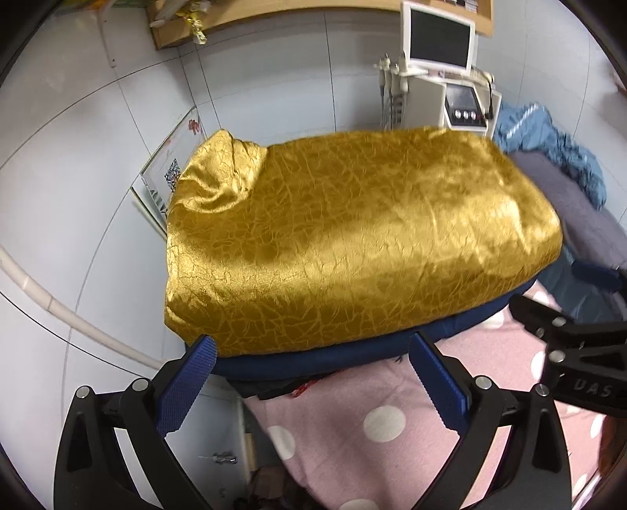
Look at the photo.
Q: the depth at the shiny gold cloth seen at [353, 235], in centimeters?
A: 18.7 cm
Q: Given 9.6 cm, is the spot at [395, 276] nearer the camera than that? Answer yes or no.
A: no
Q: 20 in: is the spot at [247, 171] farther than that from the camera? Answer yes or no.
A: no
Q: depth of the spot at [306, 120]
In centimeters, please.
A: 109.6 cm
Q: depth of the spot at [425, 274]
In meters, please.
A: 0.188 m
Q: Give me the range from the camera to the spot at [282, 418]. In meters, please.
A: 0.360 m
